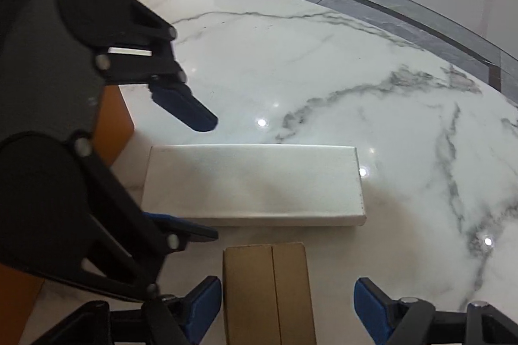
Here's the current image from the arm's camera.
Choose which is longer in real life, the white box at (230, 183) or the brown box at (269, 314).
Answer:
The white box.
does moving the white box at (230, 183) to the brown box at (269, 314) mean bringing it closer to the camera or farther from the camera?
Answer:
Closer.
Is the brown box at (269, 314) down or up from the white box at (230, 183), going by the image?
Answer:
Down.
